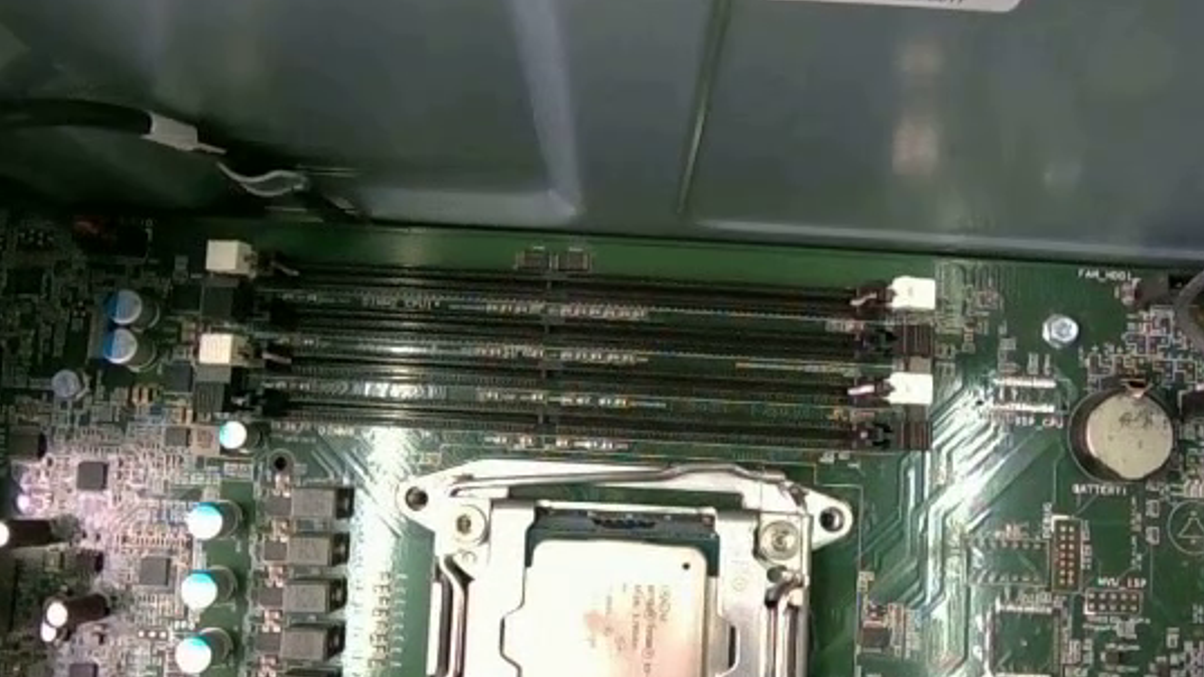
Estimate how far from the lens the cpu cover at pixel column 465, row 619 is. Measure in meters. Roughly 0.195 meters
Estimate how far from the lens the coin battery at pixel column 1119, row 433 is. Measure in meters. Roughly 0.199 meters
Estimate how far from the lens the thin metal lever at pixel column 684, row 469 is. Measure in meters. Roughly 0.200 meters
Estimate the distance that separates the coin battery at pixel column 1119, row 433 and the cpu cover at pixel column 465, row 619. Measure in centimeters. Roughly 15.3 centimeters
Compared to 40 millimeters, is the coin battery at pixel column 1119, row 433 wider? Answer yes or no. No
